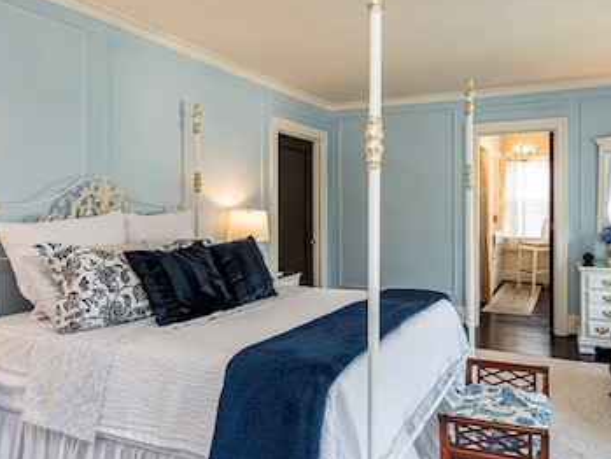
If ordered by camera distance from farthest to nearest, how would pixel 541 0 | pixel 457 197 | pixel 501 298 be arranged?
1. pixel 501 298
2. pixel 457 197
3. pixel 541 0

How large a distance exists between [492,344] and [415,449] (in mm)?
2770

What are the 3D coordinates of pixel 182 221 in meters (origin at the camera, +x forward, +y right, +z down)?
(3.38, -0.78, -0.05)

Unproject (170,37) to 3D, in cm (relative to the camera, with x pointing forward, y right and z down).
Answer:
(366, -94, -138)

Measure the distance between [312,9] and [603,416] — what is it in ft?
10.2

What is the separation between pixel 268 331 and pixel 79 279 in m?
0.87

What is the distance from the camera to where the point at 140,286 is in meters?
2.42

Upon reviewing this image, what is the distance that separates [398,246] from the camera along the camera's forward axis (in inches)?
215

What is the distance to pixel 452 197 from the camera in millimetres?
5150

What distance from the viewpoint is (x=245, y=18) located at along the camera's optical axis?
10.7ft

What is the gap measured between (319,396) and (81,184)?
229 centimetres

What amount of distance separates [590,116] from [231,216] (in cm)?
354

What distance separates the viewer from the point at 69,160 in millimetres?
3107

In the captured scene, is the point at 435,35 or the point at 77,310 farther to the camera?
the point at 435,35

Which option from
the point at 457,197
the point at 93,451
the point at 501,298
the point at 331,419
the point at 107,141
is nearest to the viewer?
the point at 331,419

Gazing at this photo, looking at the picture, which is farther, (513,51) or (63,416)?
(513,51)

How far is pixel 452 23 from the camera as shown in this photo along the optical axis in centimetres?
316

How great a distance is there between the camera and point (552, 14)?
2.93 metres

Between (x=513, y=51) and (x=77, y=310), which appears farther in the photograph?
(x=513, y=51)

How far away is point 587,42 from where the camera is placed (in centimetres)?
339

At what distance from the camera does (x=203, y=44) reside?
381 cm

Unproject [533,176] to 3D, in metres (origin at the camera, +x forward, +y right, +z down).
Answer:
(7.55, 3.78, -0.88)

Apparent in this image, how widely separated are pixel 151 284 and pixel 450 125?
3.85 meters
